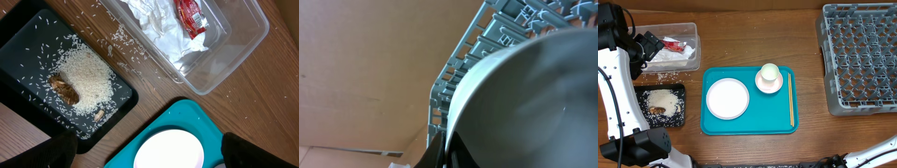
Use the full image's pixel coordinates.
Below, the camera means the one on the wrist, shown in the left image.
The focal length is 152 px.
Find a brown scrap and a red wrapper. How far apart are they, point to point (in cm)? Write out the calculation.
Brown scrap: pixel (65, 88), depth ≈ 30.4 cm
Red wrapper: pixel (191, 17), depth ≈ 32.1 cm
Difference across the image ≈ 29.9 cm
Depth difference = 32.1 − 30.4 = 1.7 cm
Total distance = √(difference across the image² + depth difference²) = √(29.9² + 1.7²) = 29.9 cm
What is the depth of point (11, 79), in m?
0.295
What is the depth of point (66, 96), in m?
0.302
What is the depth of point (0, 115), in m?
0.305
